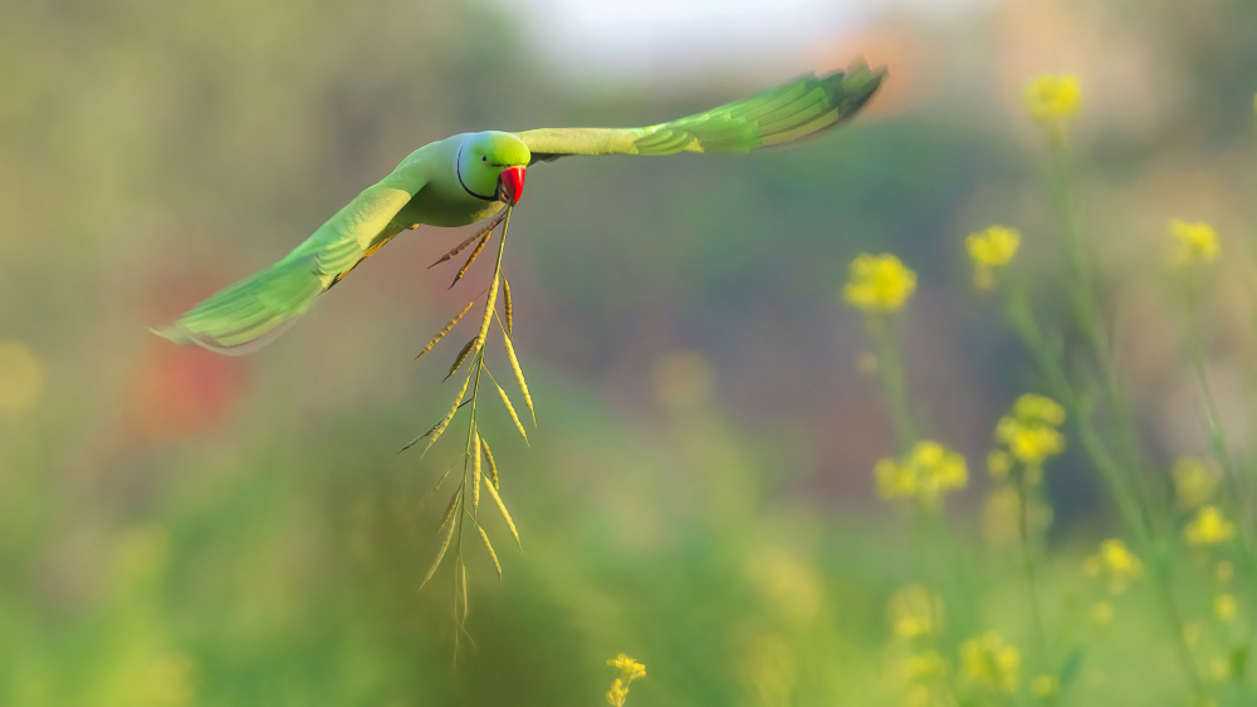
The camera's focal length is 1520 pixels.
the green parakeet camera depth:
0.777 m
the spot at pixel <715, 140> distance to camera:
0.839 m
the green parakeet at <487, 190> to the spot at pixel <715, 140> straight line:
0.140 m
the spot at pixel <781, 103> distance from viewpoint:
0.850 m
